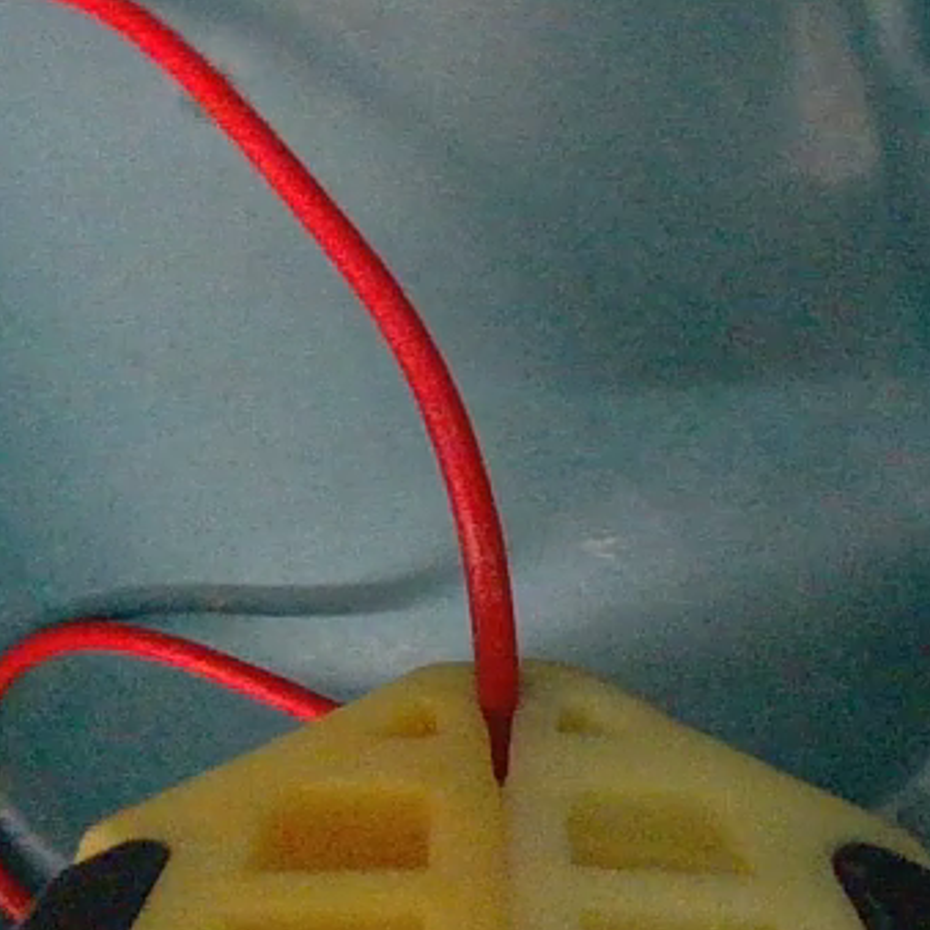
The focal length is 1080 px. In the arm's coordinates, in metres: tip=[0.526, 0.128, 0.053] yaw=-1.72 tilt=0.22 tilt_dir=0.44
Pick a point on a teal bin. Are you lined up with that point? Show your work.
Teal bin: pixel (829, 83)
Where the gripper would land: (530, 568)
Offset right in the picture: about 0.027 m
Offset up in the picture: about 0.054 m
Picture right, in the arm's axes = (cos(yaw), sin(yaw)) = (cos(-1.72), sin(-1.72)) = (-0.149, -0.989)
Picture up, in the arm's axes = (-sin(yaw), cos(yaw)) = (0.989, -0.149)
Move = offset right * picture right + offset up * picture up = 0.027 * (-0.149, -0.989) + 0.054 * (0.989, -0.149) = (0.049, -0.035) m
New position = tip + move = (0.526, 0.128) + (0.049, -0.035) = (0.575, 0.093) m
Length of the move = sqrt(0.049^2 + (-0.035)^2) = 0.060 m
Lined up (within 0.02 m)? 0.060 >= 0.02, so no
